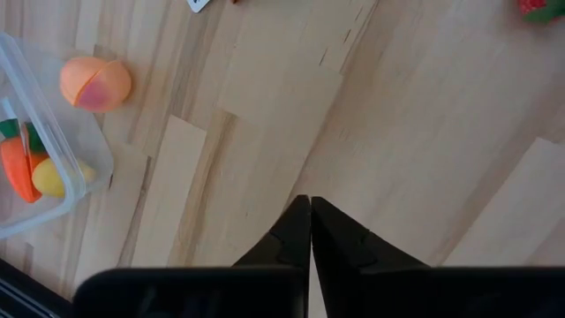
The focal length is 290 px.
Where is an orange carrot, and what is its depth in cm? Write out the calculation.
Pixel: (12, 150)
Endpoints: (3, 122), (29, 202)
Size in pixels = sqrt((29 - 3)^2 + (202 - 122)^2) = 84 px
Physical size: about 8.9 cm
Depth = focal length * physical size / size in pixels = 290 * 8.9 / 84 = 30.7 cm
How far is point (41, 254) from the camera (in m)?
0.374
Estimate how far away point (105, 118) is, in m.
0.293
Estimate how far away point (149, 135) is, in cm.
28.3
